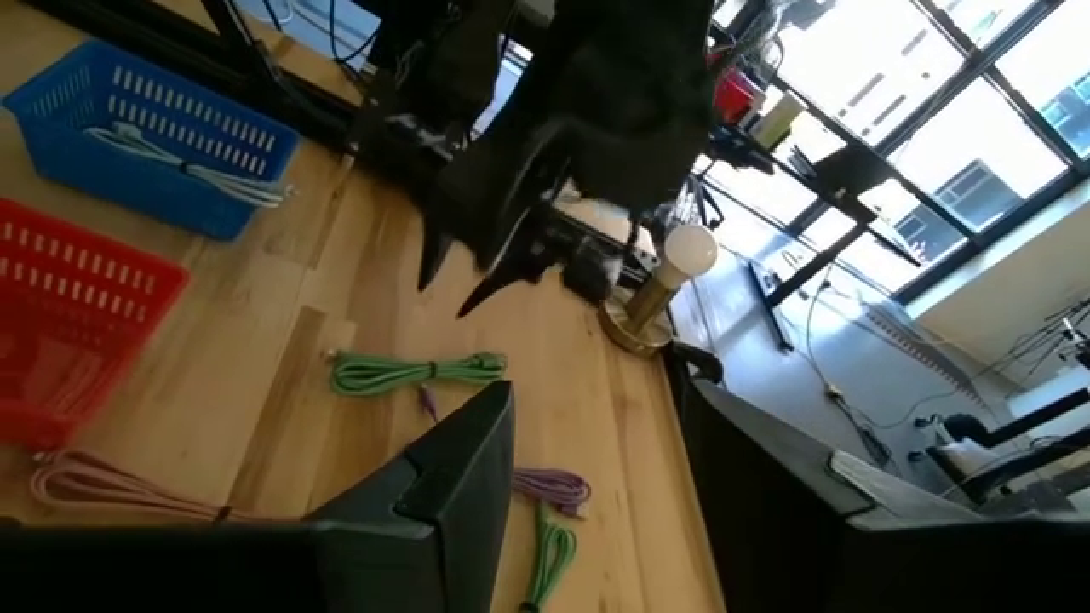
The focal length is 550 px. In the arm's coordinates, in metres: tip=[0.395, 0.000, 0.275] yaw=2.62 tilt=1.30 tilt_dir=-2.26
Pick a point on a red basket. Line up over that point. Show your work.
Red basket: at (89, 292)
Where the gripper would land: below the picture
Gap right in the picture ≈ -0.190 m
Gap up in the picture ≈ 0.191 m
Picture right, in the arm's axes = (cos(yaw), sin(yaw)) = (cos(2.62), sin(2.62)) = (-0.867, 0.498)
Picture up, in the arm's axes = (-sin(yaw), cos(yaw)) = (-0.498, -0.867)
Move = gap right × picture right + gap up × picture up = -0.190 × (-0.867, 0.498) + 0.191 × (-0.498, -0.867) = (0.070, -0.260) m
New position = tip + move = (0.395, 0.000) + (0.070, -0.260) = (0.465, -0.260) m
Length of the move = √(0.070² + (-0.260)²) = 0.269 m
Lined up already (within 0.02 m)? 0.269 ≥ 0.02, so no
